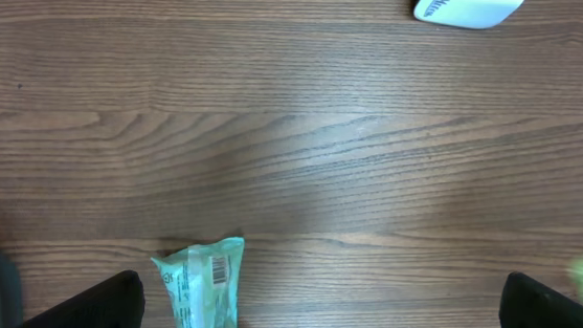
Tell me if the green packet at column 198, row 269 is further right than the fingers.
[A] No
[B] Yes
A

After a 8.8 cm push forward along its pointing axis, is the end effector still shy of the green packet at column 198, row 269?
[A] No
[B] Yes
B

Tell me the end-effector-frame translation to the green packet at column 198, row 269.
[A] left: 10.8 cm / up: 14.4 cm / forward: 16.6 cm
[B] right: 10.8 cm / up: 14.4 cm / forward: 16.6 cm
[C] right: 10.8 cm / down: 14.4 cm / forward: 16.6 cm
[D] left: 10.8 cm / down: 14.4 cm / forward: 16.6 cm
D

